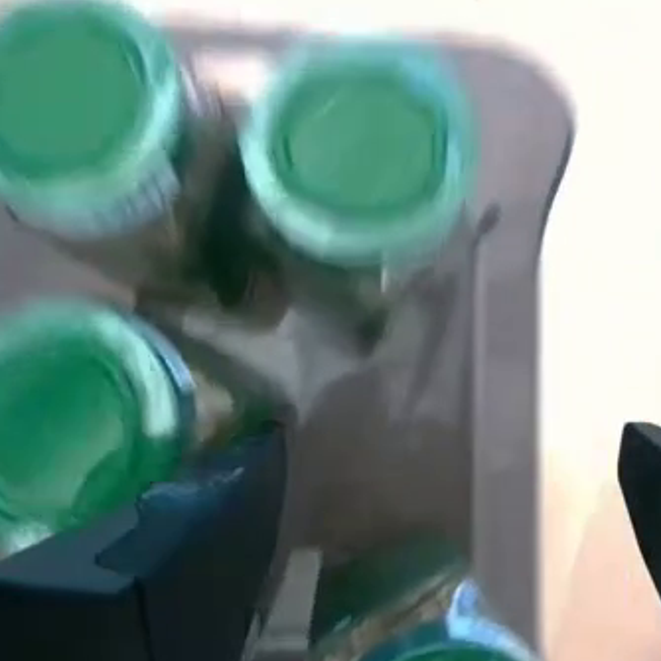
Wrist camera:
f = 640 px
Where, right or left, would the green-lidded jar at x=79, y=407 be in a top-bottom flipped copy of the picture?
Options: left | right
left
Sorting by position in the frame with the lowest in the image listed first, which of the lid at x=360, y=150 or the green-lidded jar comes first?
Options: the green-lidded jar | the lid
the green-lidded jar
If a line-scan sensor read this frame column by column starting from the left edge, which would it capture first, the lid or the green-lidded jar?
Options: the green-lidded jar | the lid
the green-lidded jar
